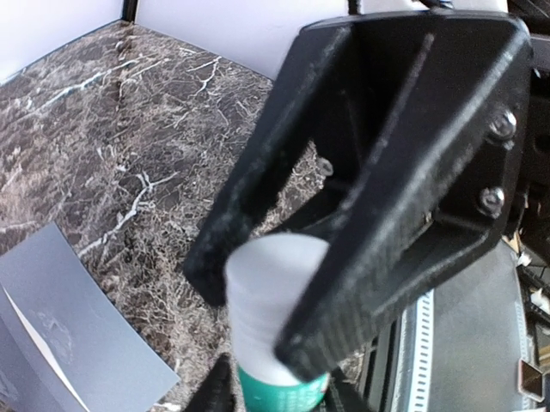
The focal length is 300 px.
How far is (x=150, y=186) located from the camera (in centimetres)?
35.2

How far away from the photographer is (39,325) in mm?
210

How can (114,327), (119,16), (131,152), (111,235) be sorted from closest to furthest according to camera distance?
(114,327) → (111,235) → (131,152) → (119,16)

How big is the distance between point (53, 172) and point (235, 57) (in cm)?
52.4

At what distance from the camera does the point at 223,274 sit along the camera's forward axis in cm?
6.0

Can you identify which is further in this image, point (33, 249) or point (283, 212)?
point (283, 212)

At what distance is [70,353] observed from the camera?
0.690ft

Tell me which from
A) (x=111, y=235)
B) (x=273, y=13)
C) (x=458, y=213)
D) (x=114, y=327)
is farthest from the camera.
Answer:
(x=273, y=13)

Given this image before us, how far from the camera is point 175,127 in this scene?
0.425 meters

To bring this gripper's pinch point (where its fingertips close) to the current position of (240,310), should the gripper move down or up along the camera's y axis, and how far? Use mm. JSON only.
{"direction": "up", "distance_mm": 36}

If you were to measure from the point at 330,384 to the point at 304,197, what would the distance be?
1.233 ft

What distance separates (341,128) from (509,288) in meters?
0.741

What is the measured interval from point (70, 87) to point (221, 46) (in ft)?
1.291

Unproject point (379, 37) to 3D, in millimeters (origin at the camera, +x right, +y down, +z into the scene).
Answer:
(30, -46, 67)

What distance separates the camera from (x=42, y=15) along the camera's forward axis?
36.9cm

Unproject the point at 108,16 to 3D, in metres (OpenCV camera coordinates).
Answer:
(-0.402, -0.482, 0.562)

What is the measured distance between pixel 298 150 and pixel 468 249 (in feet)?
0.163

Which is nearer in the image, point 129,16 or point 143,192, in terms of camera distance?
point 143,192

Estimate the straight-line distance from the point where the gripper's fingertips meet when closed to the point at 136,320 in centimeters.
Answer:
22.1

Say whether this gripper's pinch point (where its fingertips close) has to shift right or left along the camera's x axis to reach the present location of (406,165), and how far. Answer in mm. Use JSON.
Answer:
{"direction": "right", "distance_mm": 18}

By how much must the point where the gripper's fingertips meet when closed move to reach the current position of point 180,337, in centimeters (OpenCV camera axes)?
(-8.9, 7.6, 17.4)

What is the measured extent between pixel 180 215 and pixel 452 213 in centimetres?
31.5

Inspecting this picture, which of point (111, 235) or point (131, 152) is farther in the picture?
point (131, 152)

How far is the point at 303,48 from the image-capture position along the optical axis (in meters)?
0.073

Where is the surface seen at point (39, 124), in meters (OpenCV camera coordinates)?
(-0.336, -0.123, 0.334)

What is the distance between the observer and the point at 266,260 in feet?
0.179

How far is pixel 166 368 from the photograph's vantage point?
0.240 metres
